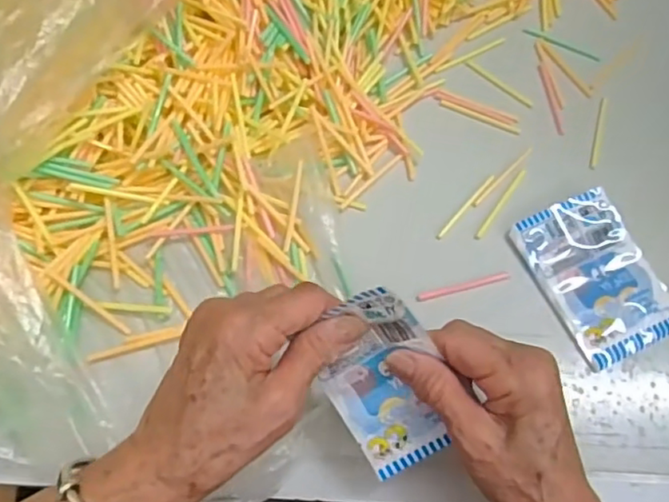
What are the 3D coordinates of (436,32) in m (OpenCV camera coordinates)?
(0.082, -0.174, 0.479)

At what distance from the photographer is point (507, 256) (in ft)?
1.309

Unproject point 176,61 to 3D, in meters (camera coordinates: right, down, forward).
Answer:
(-0.112, -0.136, 0.449)

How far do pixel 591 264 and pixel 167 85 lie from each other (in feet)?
1.025

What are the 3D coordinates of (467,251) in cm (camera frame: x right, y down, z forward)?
(9.1, 0.0, 40.5)

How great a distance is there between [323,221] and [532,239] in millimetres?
140

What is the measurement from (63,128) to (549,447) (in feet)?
1.156

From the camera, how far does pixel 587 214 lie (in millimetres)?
400

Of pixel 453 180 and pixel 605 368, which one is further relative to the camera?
pixel 453 180

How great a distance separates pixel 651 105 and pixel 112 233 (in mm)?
396

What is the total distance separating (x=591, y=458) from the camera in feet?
1.143

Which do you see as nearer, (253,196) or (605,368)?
(605,368)

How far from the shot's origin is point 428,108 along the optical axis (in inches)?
17.78

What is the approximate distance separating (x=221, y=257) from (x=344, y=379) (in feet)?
0.452

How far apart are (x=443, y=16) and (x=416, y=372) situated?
12.32 inches

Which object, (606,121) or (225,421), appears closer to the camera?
(225,421)

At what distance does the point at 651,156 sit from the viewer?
1.381 ft

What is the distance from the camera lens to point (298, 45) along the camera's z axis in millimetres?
446

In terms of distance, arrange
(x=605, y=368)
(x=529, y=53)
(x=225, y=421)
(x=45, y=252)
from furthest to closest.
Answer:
(x=529, y=53), (x=45, y=252), (x=605, y=368), (x=225, y=421)

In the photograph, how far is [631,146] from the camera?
0.425 m

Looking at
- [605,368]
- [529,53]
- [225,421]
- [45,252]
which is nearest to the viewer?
[225,421]

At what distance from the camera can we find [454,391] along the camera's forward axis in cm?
28.6

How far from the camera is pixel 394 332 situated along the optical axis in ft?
0.973
